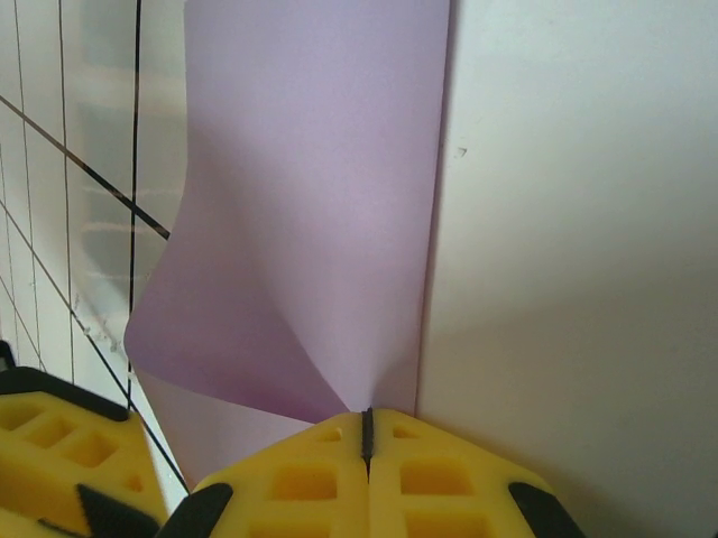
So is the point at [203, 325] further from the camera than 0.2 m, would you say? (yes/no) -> No.
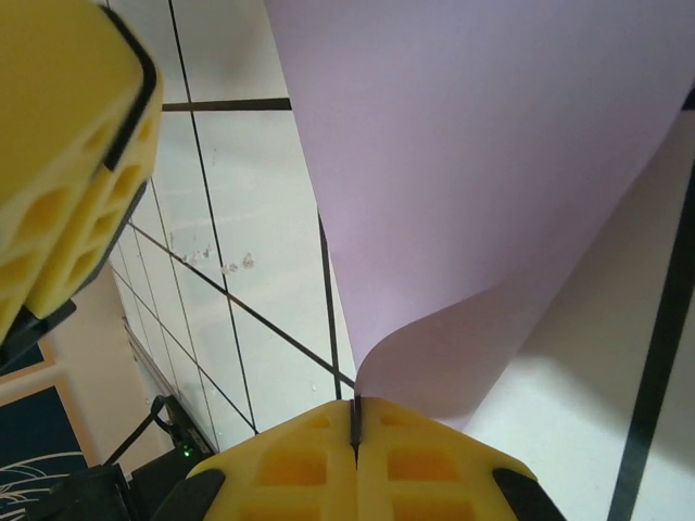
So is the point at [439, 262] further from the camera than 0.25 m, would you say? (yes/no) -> No.
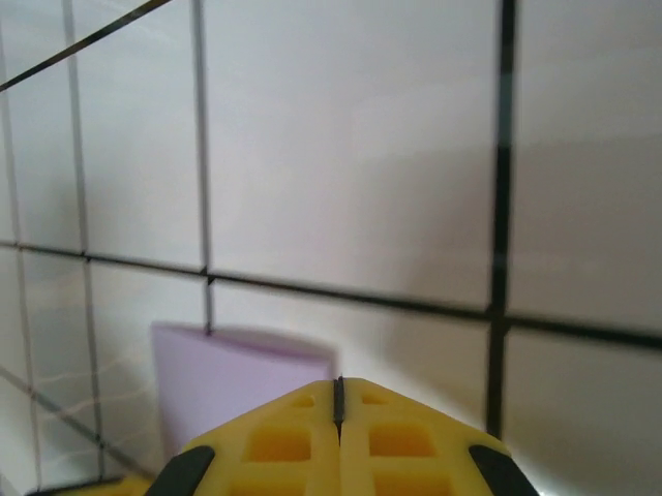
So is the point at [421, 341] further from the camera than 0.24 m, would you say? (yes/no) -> No.
